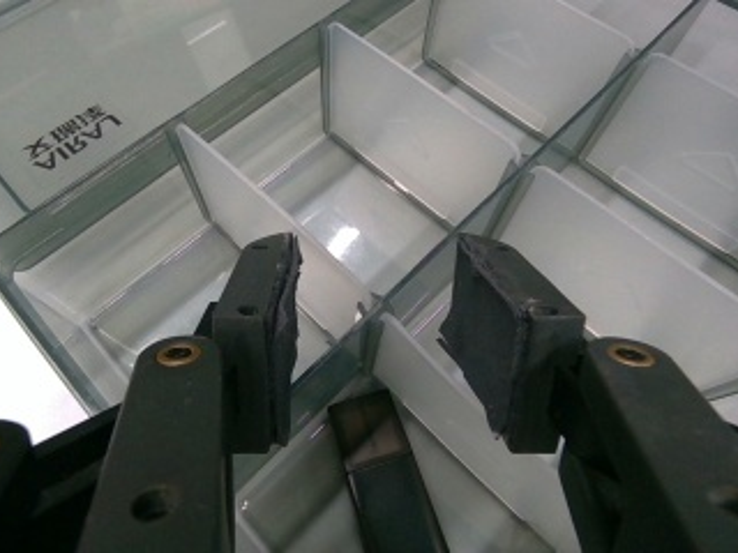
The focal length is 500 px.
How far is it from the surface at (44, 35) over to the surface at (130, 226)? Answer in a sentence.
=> I'd say 10.0 centimeters.
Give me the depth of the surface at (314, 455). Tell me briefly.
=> Close to 12.1 centimeters.
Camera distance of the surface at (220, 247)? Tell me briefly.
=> About 14.4 centimeters.
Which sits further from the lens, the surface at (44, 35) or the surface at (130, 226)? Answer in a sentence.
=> The surface at (44, 35) sits farther back.
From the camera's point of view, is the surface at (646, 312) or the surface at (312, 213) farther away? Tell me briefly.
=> The surface at (312, 213), I'd say.
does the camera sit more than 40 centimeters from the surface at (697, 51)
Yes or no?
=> No
